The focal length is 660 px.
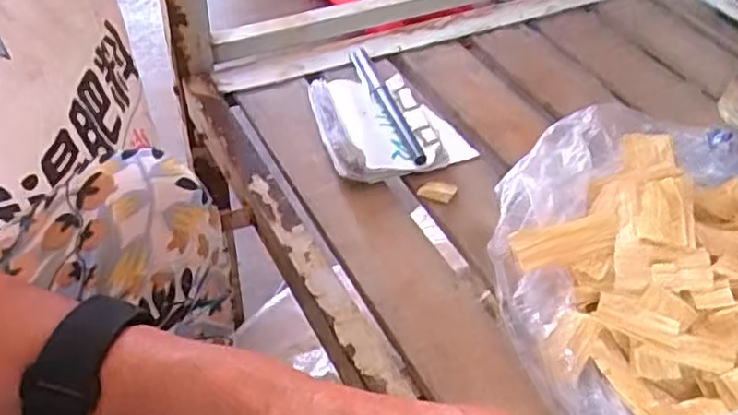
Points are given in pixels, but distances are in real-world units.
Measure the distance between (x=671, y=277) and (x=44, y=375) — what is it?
30.1 centimetres

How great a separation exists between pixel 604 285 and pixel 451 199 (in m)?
0.120

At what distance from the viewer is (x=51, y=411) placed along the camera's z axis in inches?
9.57

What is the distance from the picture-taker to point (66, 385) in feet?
0.792

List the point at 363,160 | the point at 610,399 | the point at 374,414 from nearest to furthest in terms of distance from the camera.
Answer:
the point at 374,414, the point at 610,399, the point at 363,160

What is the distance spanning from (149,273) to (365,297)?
13.0 cm

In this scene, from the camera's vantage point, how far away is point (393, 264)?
0.405 m

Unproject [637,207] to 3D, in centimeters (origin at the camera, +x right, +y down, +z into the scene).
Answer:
(15.9, 0.0, 39.2)

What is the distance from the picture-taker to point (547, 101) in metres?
0.534

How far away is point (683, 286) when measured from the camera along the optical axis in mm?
355

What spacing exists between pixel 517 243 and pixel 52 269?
9.60 inches

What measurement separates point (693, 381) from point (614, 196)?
0.380 ft

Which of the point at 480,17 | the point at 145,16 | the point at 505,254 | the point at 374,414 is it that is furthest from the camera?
the point at 145,16

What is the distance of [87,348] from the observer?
9.64 inches

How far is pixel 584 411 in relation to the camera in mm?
338

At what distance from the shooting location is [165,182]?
330mm

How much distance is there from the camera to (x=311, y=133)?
484 mm

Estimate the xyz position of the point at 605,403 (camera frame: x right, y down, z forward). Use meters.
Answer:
(0.121, 0.100, 0.339)

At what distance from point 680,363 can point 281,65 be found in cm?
36.9

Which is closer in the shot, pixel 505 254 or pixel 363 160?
pixel 505 254

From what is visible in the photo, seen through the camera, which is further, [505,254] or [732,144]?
[732,144]

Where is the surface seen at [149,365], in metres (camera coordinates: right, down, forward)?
(-0.080, 0.058, 0.242)

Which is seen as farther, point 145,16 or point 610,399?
point 145,16
